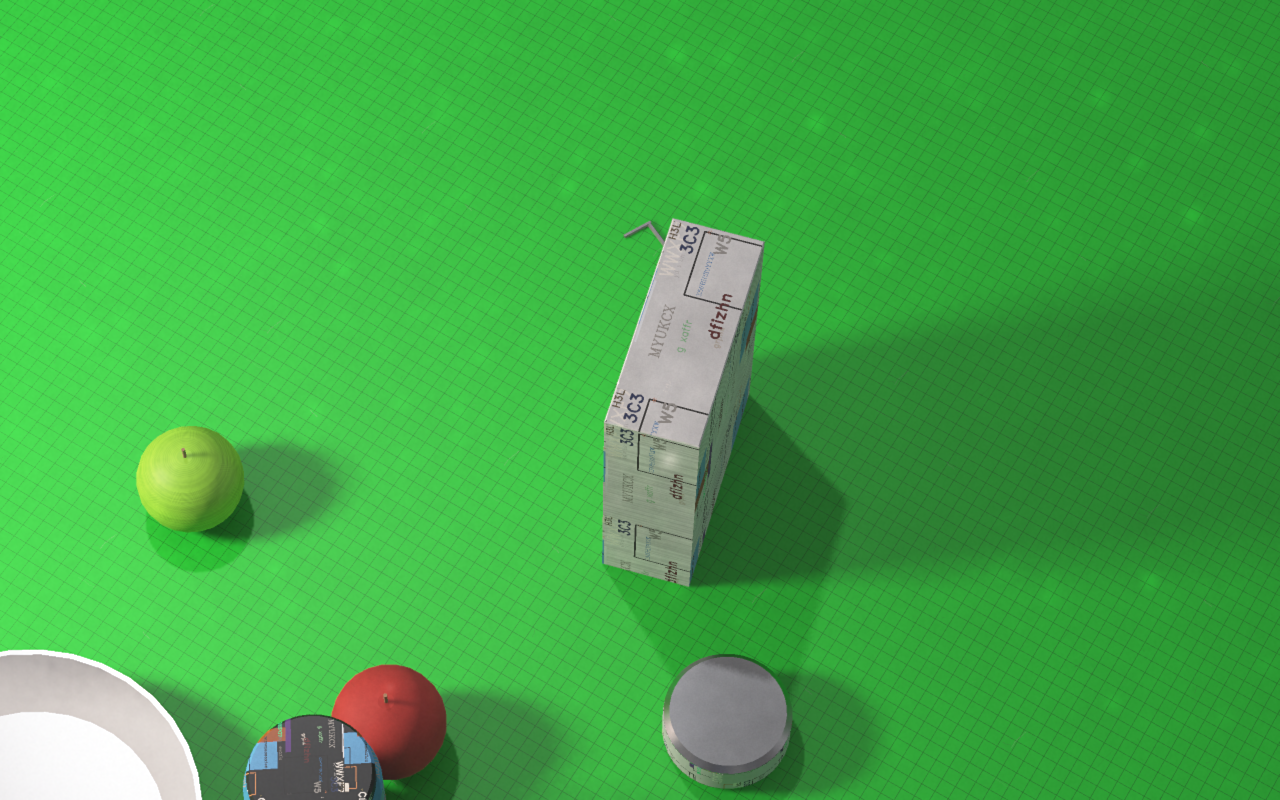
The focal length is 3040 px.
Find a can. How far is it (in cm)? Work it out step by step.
Position in the image: (727, 721)
Opposite edges: (662, 721), (791, 721)
Apparent size = 791 - 662 = 129 px
True size ≈ 8.4 cm
Depth = focal length * true size / apparent size = 3040 * 8.4 / 129 = 198.0 cm
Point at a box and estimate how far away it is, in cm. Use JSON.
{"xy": [680, 401], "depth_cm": 190.1}
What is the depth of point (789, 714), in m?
1.989
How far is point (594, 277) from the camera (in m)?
2.183
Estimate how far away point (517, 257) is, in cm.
219.0
